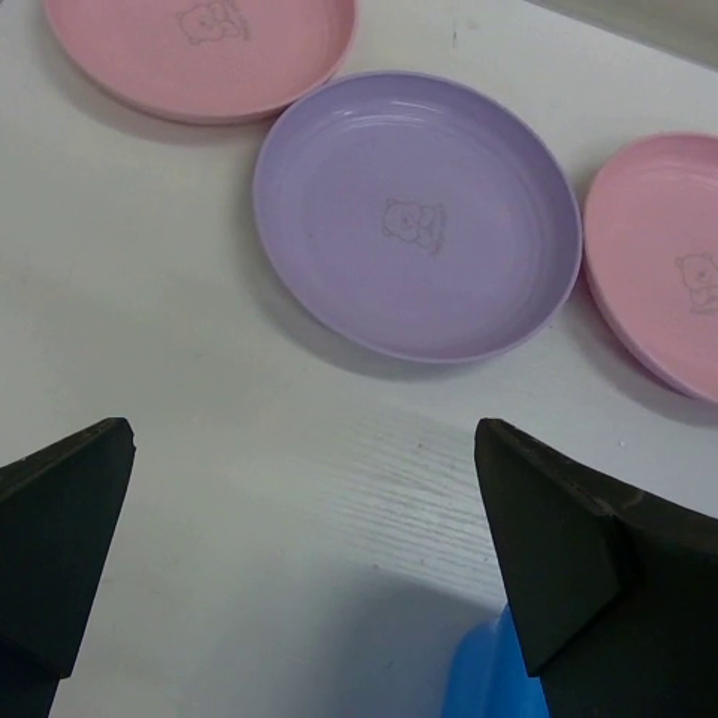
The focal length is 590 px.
If the pink plate near (186, 60) gets towed away from the middle of the image, which side goes last, left or right?
1. left 2. right
2
Suppose the pink plate near (186, 60) gets nudged to the left in the picture; would it end up more centred?
1. yes 2. no
2
